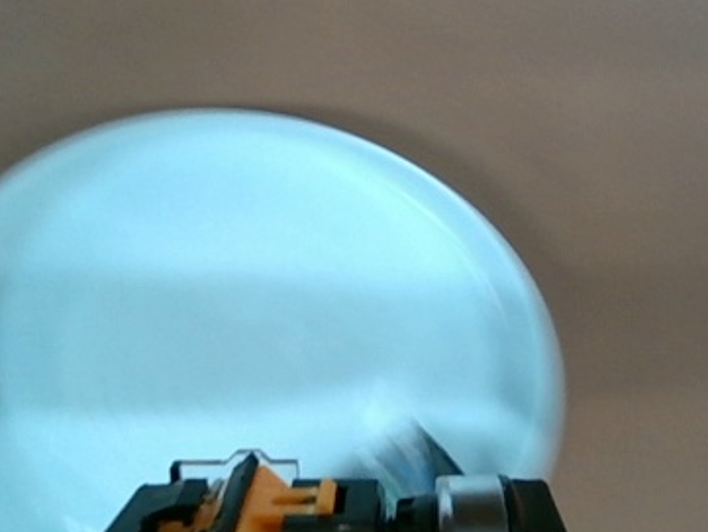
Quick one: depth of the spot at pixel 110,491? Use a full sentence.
Measured from the camera, the spot at pixel 110,491 is 25.2 centimeters away.
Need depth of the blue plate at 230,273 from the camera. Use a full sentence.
The blue plate at 230,273 appears at a camera distance of 22.1 centimeters.
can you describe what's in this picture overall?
a large, round, pale dish with a bluish tint sits on a plain brown surface. along the bottom edge there's some black, orange and silver hardware, probably part of the gripper, with a blurry dark shape just above it.
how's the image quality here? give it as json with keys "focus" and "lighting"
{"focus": "soft and blurry", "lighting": "bright on the pale round area, dimmer on the brown surface"}
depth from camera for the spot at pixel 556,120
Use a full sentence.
Looking through the camera, the spot at pixel 556,120 is about 20.5 centimeters away.
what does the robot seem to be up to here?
it seems to be working at or over a round dish, though the exact task isn't clear.
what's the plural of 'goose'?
geese
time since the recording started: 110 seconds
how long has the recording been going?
the recording has been going for 110 seconds.
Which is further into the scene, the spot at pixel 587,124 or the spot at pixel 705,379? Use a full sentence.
Between the spot at pixel 587,124 and the spot at pixel 705,379, the more distant from the lens is the spot at pixel 705,379.
